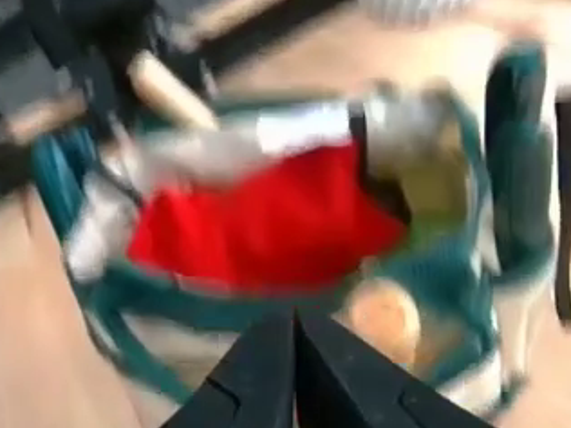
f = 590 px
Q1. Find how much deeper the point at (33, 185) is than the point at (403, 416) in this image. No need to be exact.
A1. That's about 54 centimetres.

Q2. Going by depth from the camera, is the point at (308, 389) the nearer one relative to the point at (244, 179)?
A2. yep

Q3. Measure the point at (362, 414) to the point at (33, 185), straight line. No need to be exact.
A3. Close to 61 centimetres.

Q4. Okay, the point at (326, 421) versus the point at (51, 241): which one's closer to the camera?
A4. The nearer one is the point at (326, 421).

